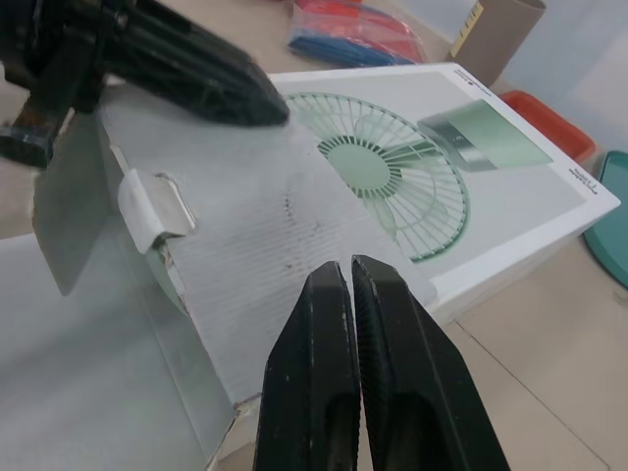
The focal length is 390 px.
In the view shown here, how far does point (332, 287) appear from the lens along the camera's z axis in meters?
0.08

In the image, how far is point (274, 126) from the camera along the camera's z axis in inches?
6.85

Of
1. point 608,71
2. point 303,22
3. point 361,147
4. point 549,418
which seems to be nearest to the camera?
point 361,147

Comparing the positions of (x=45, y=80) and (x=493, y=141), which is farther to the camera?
(x=493, y=141)

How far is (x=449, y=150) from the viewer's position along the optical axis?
0.20 metres

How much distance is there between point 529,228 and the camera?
7.19 inches

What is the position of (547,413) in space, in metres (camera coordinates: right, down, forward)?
(0.137, 0.104, 0.224)

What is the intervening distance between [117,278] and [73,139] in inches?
3.01

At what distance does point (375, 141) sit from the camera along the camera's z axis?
0.19 m

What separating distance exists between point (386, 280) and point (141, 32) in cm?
12.4

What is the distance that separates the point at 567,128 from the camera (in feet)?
1.48

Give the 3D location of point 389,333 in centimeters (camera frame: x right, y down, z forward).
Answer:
(1.3, 1.7, 6.7)

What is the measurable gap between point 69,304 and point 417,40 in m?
0.46

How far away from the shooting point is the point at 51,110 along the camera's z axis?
0.383ft

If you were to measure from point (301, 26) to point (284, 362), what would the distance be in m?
0.40

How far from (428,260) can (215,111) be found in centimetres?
10.4

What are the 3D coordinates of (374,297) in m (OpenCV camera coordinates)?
(0.012, 0.012, 0.076)

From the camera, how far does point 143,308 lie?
7.58 inches

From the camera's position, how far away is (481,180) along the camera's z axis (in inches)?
7.65

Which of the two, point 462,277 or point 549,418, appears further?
point 549,418

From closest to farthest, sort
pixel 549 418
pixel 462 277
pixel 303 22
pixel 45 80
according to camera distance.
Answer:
1. pixel 45 80
2. pixel 462 277
3. pixel 549 418
4. pixel 303 22

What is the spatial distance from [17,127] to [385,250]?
0.12 meters

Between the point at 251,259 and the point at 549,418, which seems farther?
the point at 549,418
